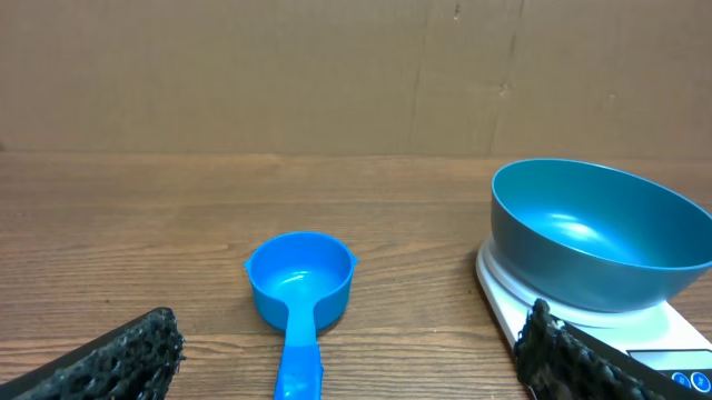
How far off is the blue bowl located at 602,235 from the hand's fingertips?
Answer: 0.358 meters.
Along the gripper's forward direction, how far do the fingertips have left to the small blue scoop?
Answer: 0.211 meters.
Under 0.5 meters from my fingertips to the white scale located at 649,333? Return a boolean.
Answer: True
